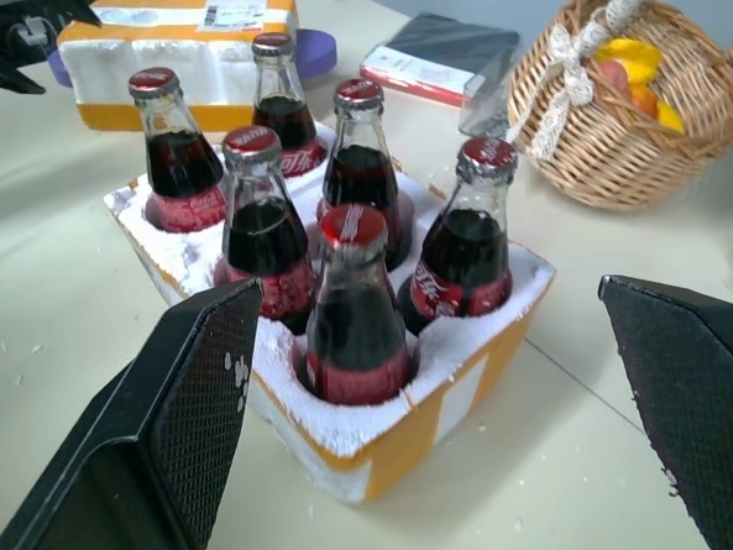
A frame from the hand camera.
From this vantage point, how far off is pixel (459, 354) in centimeters?
=> 24.8 centimetres
Pixel (325, 485) vs pixel (308, 190): is the first one farther from the camera?
=> no
When you look at this photo, can you tell me which of the two, pixel (141, 38) or pixel (371, 106), is positioned farther away from the camera that took it?
=> pixel (141, 38)
Is pixel (430, 498) nearer the camera than pixel (478, 152) is?
=> no
Estimate the distance that separates pixel (141, 38) and pixel (325, 485). In centimeters, please.
=> 46.7 centimetres
